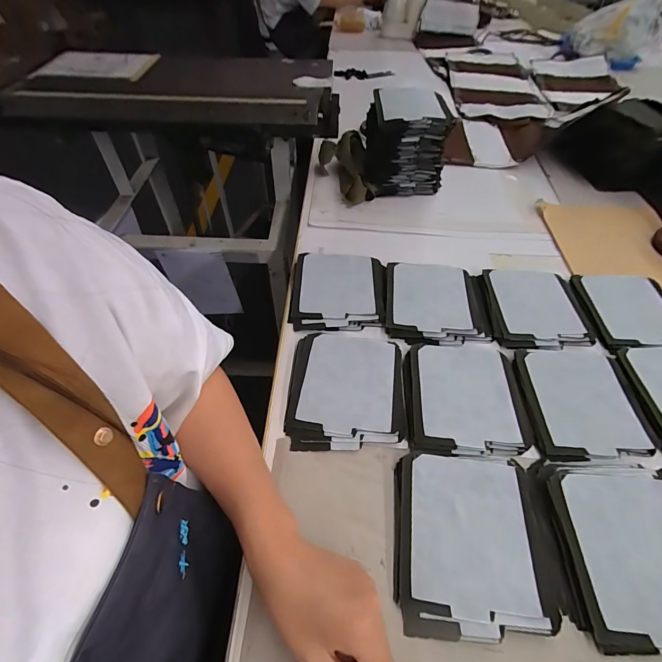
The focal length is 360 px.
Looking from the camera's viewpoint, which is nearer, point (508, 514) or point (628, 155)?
point (508, 514)

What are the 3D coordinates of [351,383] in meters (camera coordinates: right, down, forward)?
(0.025, 0.065, 0.442)

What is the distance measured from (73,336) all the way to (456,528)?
349mm

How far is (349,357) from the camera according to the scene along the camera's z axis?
46.8 cm

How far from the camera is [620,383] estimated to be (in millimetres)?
458

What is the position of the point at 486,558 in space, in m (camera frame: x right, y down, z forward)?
(0.140, 0.206, 0.327)

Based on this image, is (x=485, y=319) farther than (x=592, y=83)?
No

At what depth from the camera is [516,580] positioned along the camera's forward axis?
316 mm

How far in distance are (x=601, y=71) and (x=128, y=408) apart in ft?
5.42

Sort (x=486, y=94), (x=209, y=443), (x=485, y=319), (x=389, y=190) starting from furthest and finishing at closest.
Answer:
(x=486, y=94) → (x=389, y=190) → (x=485, y=319) → (x=209, y=443)

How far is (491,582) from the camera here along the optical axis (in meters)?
0.32

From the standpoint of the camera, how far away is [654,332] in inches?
19.49

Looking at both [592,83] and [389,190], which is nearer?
[389,190]

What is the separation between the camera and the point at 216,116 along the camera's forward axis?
2.109 feet

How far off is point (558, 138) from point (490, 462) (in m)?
0.80

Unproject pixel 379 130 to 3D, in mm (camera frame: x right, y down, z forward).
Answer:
(85, -355, 641)

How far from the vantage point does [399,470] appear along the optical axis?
1.253 feet

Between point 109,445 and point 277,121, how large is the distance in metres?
0.61

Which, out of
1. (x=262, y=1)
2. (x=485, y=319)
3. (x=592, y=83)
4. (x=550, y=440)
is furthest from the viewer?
(x=262, y=1)

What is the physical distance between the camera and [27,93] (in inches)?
26.32

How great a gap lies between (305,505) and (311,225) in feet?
1.48

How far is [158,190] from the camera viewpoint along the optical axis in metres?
1.02

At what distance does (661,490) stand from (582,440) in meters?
0.08
